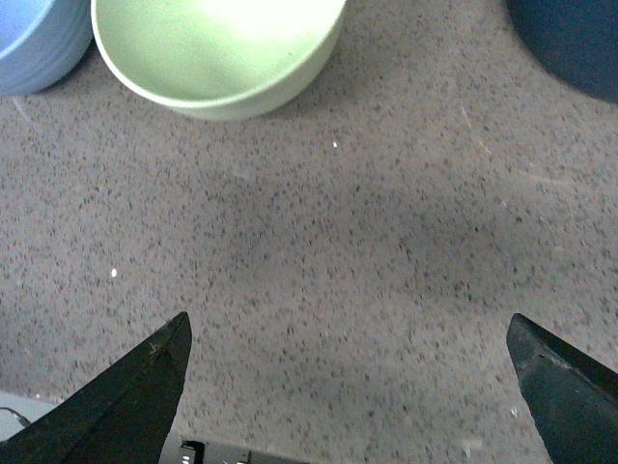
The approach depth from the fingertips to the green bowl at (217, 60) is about 7.6 inches.
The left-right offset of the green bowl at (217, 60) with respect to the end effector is 2.7 inches to the left.
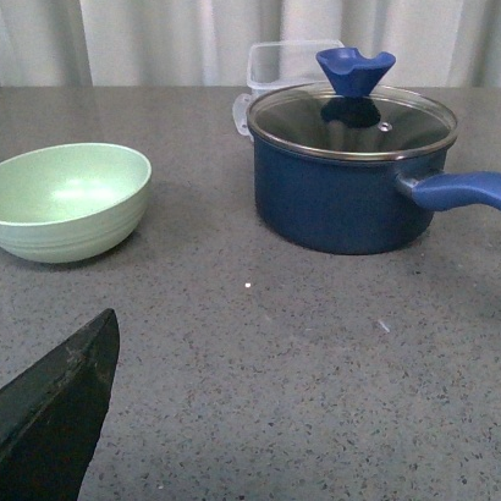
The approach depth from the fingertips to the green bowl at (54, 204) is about 11.7 inches.
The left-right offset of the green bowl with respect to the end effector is 7.9 inches to the left.
